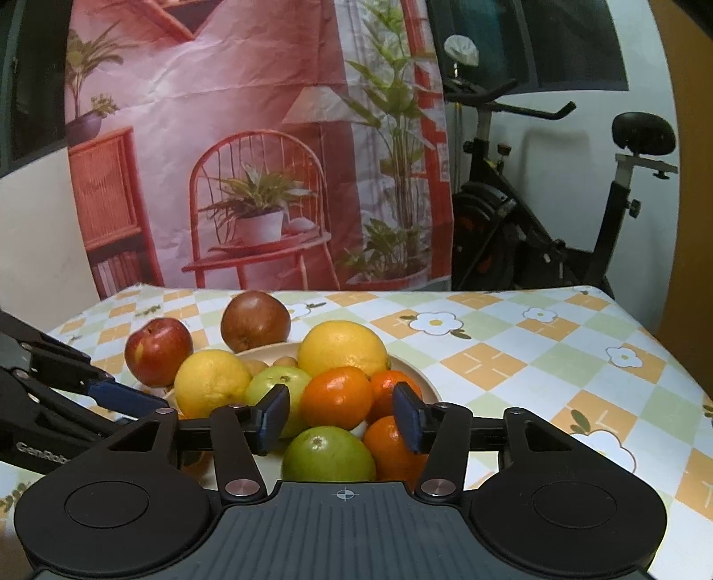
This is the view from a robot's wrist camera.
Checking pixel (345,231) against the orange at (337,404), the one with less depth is the orange at (337,404).
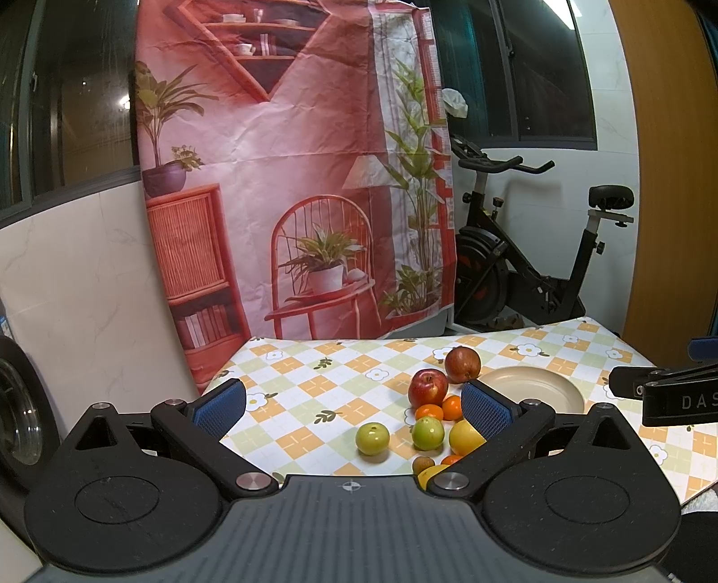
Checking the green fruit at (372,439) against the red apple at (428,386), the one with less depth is the green fruit.
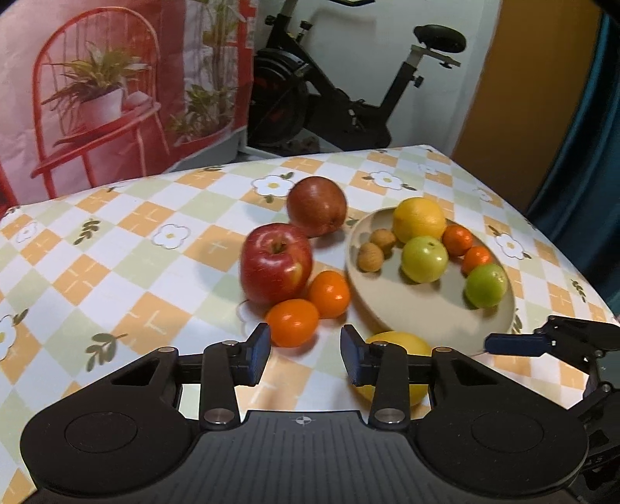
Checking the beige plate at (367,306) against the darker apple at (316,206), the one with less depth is the beige plate.
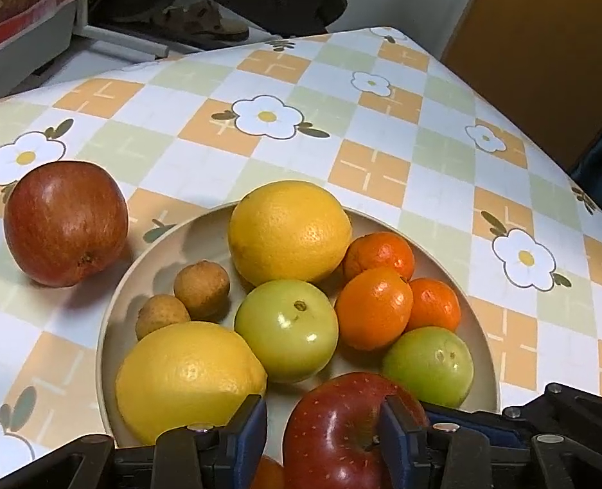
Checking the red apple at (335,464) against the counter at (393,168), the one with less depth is the red apple.
